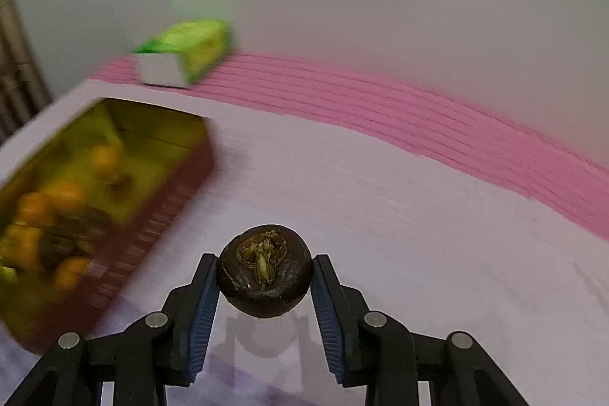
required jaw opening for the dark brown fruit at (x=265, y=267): 0.037 m
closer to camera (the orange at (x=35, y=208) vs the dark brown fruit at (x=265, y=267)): the dark brown fruit
